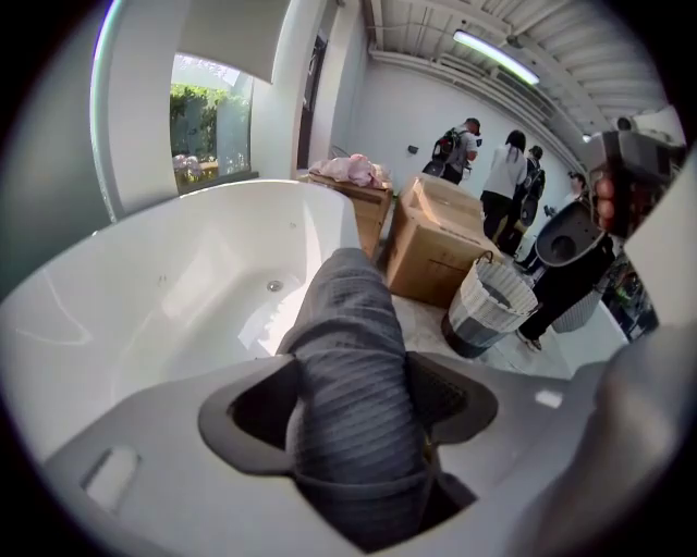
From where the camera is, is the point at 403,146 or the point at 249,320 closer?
the point at 249,320

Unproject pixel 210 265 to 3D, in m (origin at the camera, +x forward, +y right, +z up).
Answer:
(0.506, -0.542, 0.041)

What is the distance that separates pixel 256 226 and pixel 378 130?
117.33 inches

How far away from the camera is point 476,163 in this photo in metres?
2.247

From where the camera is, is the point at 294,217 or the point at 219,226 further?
the point at 294,217

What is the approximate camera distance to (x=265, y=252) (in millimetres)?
698

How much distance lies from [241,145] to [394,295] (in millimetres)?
1473

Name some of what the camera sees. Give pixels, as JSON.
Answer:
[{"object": "grey ribbed cloth", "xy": [353, 370]}]

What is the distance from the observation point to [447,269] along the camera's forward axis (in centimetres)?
77.5

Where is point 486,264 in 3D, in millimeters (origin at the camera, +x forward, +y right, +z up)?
(690, 673, 59)

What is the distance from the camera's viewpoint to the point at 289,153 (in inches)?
35.74

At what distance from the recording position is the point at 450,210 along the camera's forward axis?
922mm

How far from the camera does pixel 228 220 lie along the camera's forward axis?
1.763ft

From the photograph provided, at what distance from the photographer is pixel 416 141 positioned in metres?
2.288

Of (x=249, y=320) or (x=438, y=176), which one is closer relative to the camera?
(x=249, y=320)

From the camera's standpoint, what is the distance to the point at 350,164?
2.395ft

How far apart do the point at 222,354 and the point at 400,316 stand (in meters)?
0.815

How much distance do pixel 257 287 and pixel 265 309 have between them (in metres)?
0.124
